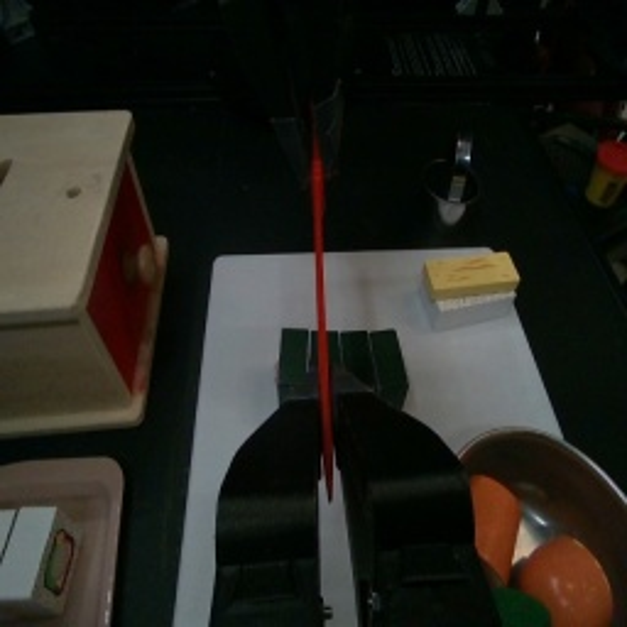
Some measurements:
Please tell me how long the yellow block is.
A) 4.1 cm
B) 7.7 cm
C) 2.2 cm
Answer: B)
